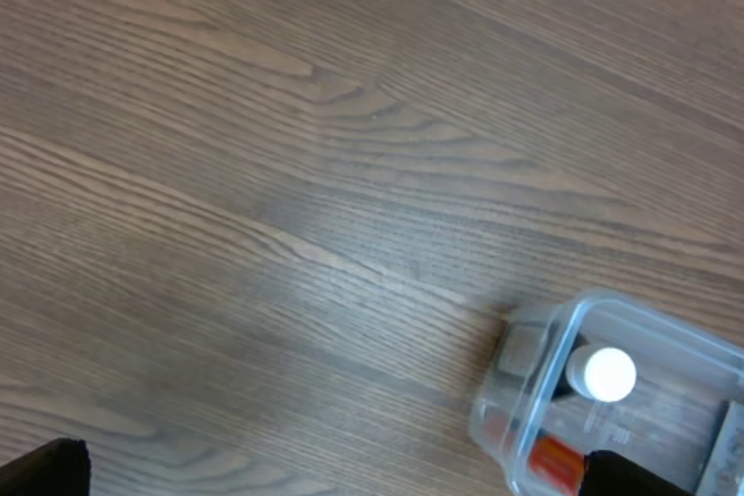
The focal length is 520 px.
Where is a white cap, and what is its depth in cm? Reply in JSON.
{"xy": [600, 365], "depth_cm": 27.7}
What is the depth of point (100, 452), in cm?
35.3
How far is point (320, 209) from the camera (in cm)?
37.4
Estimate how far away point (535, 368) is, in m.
0.315
